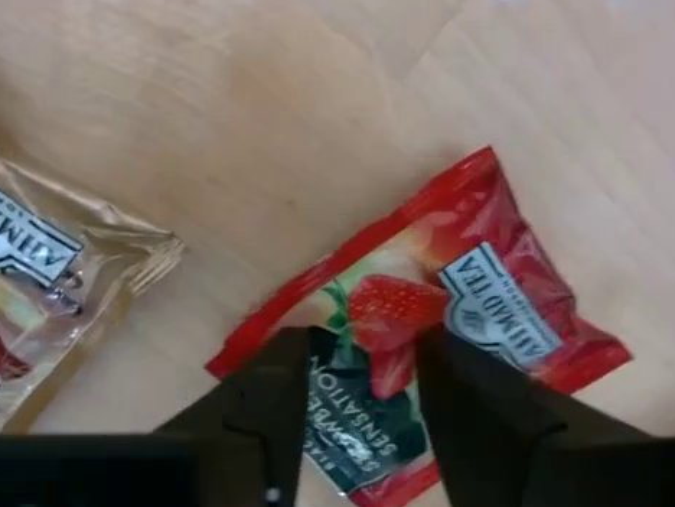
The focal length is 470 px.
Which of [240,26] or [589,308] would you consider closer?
[240,26]

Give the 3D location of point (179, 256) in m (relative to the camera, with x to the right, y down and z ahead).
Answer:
(-0.030, 0.001, 0.088)

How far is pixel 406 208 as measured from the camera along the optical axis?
8.9 cm

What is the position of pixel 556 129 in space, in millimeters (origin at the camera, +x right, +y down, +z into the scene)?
(43, -24, 93)

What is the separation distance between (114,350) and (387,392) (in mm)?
56

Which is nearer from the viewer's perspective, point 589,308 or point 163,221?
point 163,221

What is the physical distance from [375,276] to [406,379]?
2.4 cm

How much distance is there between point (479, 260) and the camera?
90 millimetres

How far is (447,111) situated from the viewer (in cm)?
8.8

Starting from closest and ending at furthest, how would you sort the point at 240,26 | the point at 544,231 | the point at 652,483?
the point at 652,483 < the point at 240,26 < the point at 544,231

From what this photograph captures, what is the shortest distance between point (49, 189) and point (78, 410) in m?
0.047

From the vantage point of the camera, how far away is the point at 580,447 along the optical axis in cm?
5.3

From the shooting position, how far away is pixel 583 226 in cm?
10.1

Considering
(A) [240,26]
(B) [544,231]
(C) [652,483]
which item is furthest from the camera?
(B) [544,231]

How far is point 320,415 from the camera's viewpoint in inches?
3.81

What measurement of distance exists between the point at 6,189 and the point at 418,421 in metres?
0.090

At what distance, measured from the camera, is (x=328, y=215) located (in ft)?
0.296

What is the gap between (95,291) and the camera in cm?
8.6

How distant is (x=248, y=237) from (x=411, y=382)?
0.147 ft

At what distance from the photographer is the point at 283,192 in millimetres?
87

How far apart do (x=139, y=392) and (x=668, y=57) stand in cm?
12.4

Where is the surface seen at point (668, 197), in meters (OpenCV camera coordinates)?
(0.071, -0.012, 0.102)
